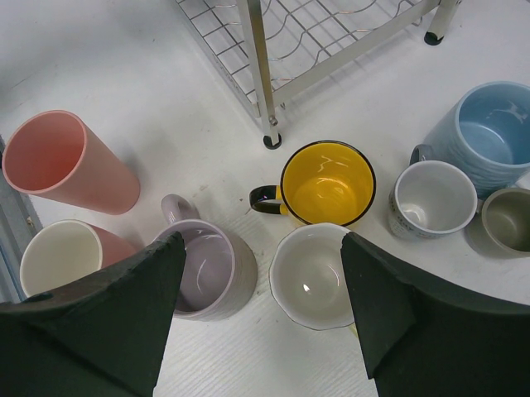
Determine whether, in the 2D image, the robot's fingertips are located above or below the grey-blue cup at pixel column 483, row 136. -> In the 2D image, the robot's fingertips are below the grey-blue cup at pixel column 483, row 136.
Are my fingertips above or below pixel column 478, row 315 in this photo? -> In the photo, the fingertips are above pixel column 478, row 315.
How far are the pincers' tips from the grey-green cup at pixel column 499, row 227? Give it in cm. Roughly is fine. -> 32 centimetres away.
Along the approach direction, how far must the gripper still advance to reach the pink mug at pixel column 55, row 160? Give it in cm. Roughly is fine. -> Estimated 18 centimetres.
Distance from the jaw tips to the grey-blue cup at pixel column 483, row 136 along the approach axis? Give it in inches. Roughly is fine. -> Around 8 inches forward.
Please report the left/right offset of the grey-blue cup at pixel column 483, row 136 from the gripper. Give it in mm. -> Maybe 254 millimetres to the right.
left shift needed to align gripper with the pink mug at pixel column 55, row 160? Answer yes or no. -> yes
